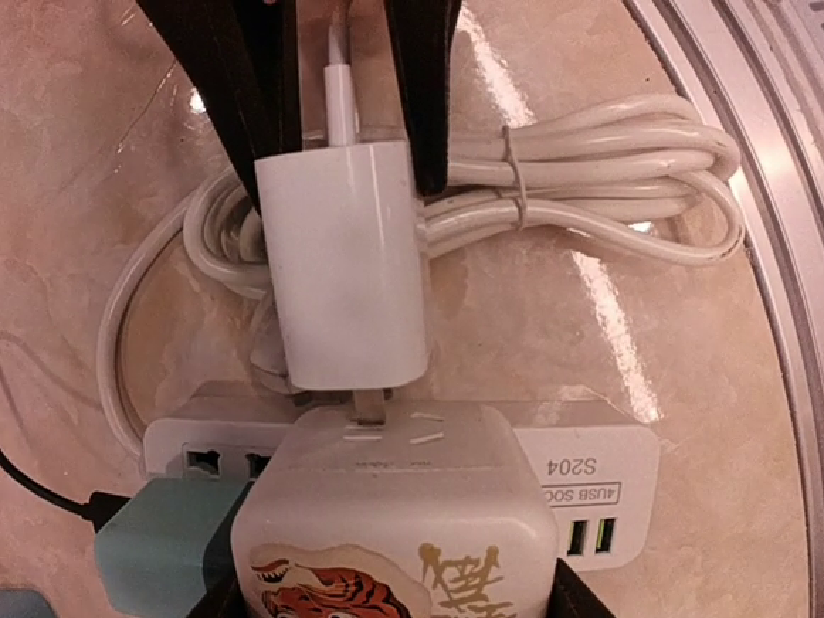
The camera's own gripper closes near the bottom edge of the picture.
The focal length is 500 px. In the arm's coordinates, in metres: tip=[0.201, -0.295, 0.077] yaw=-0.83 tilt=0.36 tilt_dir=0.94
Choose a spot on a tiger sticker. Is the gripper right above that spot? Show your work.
Tiger sticker: at (346, 603)
Spot straight below the gripper: (393, 589)
Offset right in the image ~ -0.007 m
Offset up in the image ~ 0.009 m, after correcting for the viewing angle (in raw pixels, the point is below the landing spot)
Image right, in the arm's axes = (cos(yaw), sin(yaw)) = (cos(-0.83), sin(-0.83)) = (0.675, -0.738)
Image up, in the arm's axes = (-sin(yaw), cos(yaw)) = (0.738, 0.675)
Move = offset right * image right + offset up * image up = -0.007 * (0.675, -0.738) + 0.009 * (0.738, 0.675) = (0.002, 0.011) m
New position = tip + move = (0.201, -0.295) + (0.002, 0.011) = (0.203, -0.284) m
Distance to move = sqrt(0.002**2 + 0.011**2) = 0.011 m
Lined up (within 0.02 m)? 0.011 < 0.02, so yes
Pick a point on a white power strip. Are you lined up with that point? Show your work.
White power strip: at (594, 459)
Spot straight below the gripper: (393, 589)
Offset right in the image ~ 0.056 m
Offset up in the image ~ 0.011 m
Image right, in the arm's axes = (cos(yaw), sin(yaw)) = (cos(-0.83), sin(-0.83)) = (0.675, -0.738)
Image up, in the arm's axes = (-sin(yaw), cos(yaw)) = (0.738, 0.675)
Move = offset right * image right + offset up * image up = 0.056 * (0.675, -0.738) + 0.011 * (0.738, 0.675) = (0.046, -0.034) m
New position = tip + move = (0.201, -0.295) + (0.046, -0.034) = (0.247, -0.329) m
Distance to move = sqrt(0.046**2 + (-0.034)**2) = 0.057 m
Lined up (within 0.02 m)? 0.057 >= 0.02, so no
